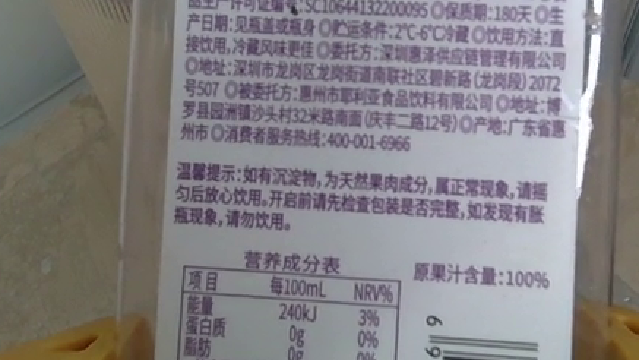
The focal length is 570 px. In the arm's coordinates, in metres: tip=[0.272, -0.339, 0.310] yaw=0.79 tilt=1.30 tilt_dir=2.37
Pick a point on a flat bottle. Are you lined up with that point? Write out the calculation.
Flat bottle: pixel (382, 70)
Spot straight below the gripper: (351, 333)
Gap right in the picture ≈ 0.005 m
Gap up in the picture ≈ 0.018 m
Picture right, in the arm's axes = (cos(yaw), sin(yaw)) = (cos(0.79), sin(0.79)) = (0.704, 0.710)
Picture up, in the arm's axes = (-sin(yaw), cos(yaw)) = (-0.710, 0.704)
Move = gap right × picture right + gap up × picture up = 0.005 × (0.704, 0.710) + 0.018 × (-0.710, 0.704) = (-0.009, 0.016) m
Goal = tip + move = (0.272, -0.339) + (-0.009, 0.016) = (0.263, -0.323) m
Distance to move = √((-0.009)² + 0.016²) = 0.018 m
Lined up (within 0.02 m)? 0.018 < 0.02, so yes
